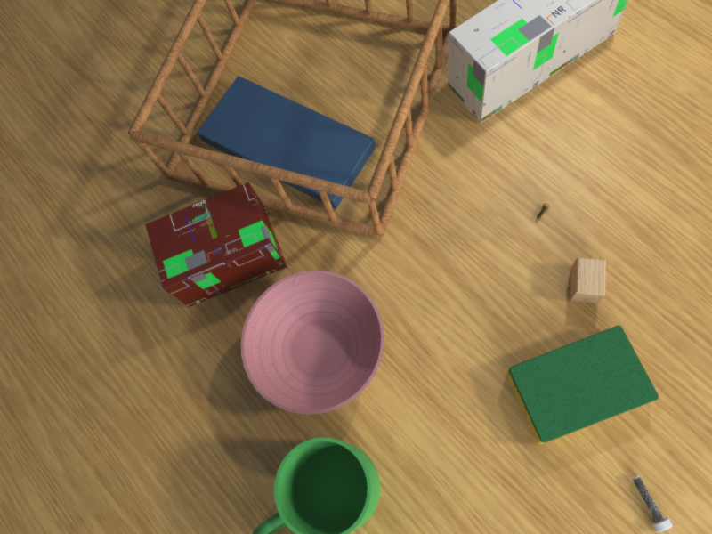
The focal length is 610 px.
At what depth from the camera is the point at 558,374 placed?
0.56 meters

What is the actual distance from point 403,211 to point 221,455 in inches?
12.39

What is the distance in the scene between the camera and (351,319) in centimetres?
62.6

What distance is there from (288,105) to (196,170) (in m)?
0.13

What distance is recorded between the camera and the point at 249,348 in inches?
23.64

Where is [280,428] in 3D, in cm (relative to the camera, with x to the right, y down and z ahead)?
(-7.5, 16.0, 60.9)

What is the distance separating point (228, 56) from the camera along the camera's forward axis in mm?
757

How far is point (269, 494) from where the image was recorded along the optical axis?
1.938 ft

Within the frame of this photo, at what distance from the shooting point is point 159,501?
0.60 metres

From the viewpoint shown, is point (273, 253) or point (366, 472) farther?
point (273, 253)

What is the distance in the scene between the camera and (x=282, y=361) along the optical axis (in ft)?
2.04

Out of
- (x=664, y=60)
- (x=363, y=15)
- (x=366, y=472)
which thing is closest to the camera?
(x=366, y=472)

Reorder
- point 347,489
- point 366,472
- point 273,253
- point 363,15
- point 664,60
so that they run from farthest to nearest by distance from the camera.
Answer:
point 363,15 → point 664,60 → point 273,253 → point 347,489 → point 366,472

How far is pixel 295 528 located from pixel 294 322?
20.5 centimetres

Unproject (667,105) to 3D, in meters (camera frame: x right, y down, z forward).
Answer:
(0.339, -0.175, 0.666)

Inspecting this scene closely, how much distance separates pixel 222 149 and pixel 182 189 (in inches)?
2.60

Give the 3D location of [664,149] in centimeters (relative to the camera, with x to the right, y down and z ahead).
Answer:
(32.7, -12.5, 65.1)

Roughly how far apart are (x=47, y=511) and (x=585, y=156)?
66.5cm

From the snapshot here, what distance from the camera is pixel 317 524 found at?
572 millimetres

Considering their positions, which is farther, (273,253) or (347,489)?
(273,253)

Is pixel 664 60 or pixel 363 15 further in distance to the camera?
pixel 363 15

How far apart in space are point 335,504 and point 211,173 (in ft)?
1.28

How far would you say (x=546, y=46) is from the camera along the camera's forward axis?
24.90 inches
